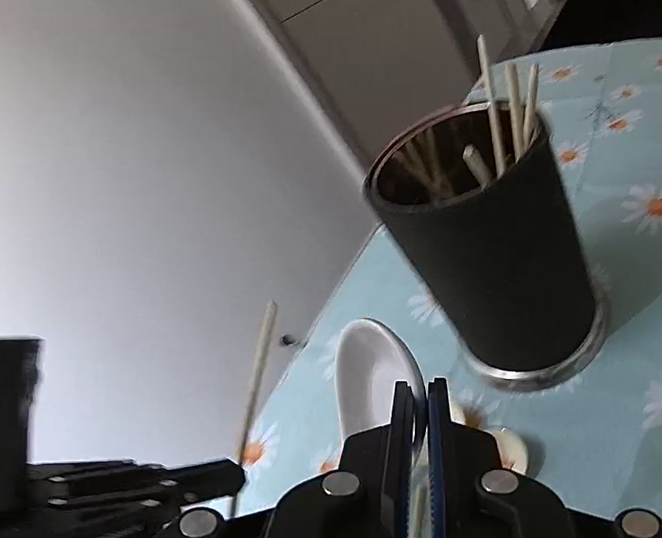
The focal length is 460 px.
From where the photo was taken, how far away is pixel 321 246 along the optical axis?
1890 millimetres

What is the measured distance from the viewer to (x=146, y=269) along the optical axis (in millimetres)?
1403

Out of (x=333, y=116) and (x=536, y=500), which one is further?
(x=333, y=116)

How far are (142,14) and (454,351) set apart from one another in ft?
4.980

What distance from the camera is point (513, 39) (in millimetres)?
741

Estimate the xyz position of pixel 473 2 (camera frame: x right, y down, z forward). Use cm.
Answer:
(36.6, -75.7, 107.7)

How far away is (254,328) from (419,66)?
110.1 cm

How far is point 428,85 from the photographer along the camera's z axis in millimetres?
1407

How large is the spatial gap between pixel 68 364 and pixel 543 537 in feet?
4.859

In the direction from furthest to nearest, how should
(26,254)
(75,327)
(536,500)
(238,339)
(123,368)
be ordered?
(238,339)
(123,368)
(75,327)
(26,254)
(536,500)

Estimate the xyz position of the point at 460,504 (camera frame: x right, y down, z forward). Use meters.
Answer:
(0.022, 0.043, 0.072)

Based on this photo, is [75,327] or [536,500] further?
[75,327]

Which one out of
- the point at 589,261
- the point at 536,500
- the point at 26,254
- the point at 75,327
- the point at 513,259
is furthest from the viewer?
the point at 75,327

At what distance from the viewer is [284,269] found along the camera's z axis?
1.778 metres

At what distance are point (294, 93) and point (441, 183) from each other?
1587 millimetres

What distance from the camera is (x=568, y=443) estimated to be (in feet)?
0.787

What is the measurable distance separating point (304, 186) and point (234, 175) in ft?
1.057

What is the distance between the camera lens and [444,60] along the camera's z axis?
129.7cm

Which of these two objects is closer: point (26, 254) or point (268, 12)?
point (26, 254)

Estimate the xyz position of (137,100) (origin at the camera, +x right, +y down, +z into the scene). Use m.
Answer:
(-0.650, -0.542, 1.324)

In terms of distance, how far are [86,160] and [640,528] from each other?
148.9 centimetres

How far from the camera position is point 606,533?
0.060 metres

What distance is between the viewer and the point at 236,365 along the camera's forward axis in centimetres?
165.3
